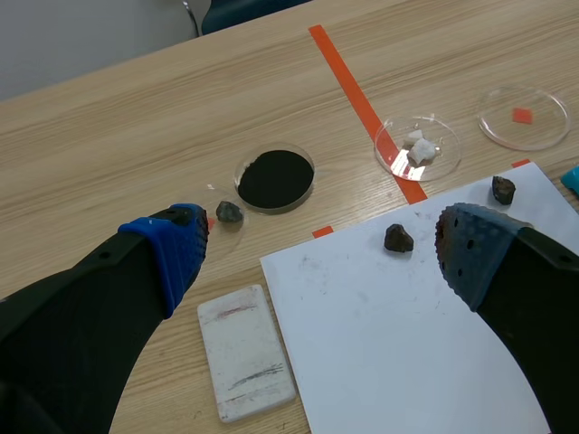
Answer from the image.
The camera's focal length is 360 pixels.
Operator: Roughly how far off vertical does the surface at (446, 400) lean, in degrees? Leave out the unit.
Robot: 90
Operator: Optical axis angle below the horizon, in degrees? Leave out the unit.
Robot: 59
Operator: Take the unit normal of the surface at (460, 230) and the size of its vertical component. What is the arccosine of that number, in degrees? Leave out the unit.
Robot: 80
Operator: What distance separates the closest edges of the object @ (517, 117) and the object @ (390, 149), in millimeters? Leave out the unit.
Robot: 31
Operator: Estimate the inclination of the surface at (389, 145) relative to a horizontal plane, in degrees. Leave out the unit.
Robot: 1
